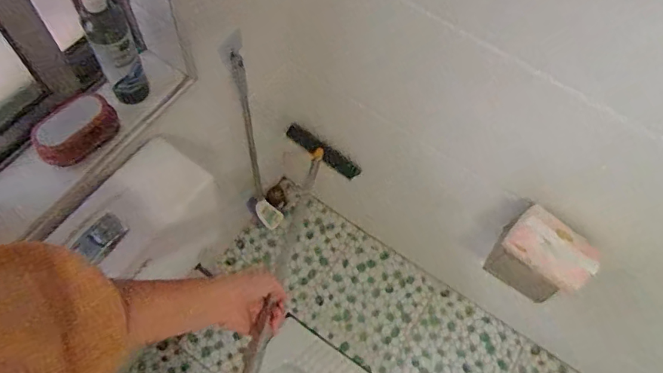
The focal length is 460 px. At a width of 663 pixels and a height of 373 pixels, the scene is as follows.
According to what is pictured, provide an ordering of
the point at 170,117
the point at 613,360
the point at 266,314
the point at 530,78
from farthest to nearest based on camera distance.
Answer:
the point at 613,360 → the point at 530,78 → the point at 170,117 → the point at 266,314

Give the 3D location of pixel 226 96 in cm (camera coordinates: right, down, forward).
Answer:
(-20.8, -17.7, 91.0)

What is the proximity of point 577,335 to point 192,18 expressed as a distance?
132.8cm

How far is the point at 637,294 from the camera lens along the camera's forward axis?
128.7cm

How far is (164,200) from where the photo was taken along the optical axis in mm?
675

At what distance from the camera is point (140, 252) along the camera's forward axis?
652 mm

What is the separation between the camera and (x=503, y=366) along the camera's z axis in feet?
4.496

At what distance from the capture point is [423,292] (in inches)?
56.88

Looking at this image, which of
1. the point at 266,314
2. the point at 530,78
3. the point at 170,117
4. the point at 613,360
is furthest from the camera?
the point at 613,360

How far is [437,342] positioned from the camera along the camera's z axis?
1.384 meters

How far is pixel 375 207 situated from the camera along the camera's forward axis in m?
1.493

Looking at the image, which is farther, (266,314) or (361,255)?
(361,255)

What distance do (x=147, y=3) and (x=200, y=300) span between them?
53.0 cm

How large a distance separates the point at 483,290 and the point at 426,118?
1.833ft

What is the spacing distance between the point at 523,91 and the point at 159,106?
91.7 cm

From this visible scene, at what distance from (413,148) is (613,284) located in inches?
26.28

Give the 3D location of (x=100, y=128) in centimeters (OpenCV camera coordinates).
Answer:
(-33.7, -8.4, 66.8)

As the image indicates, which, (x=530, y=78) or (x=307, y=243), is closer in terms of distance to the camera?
(x=530, y=78)

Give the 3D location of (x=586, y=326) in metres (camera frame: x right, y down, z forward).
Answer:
(0.733, 0.402, 1.357)

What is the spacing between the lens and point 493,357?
4.526ft

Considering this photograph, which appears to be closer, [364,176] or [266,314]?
[266,314]

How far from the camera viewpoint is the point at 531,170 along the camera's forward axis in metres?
1.340

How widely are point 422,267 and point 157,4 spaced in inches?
42.16
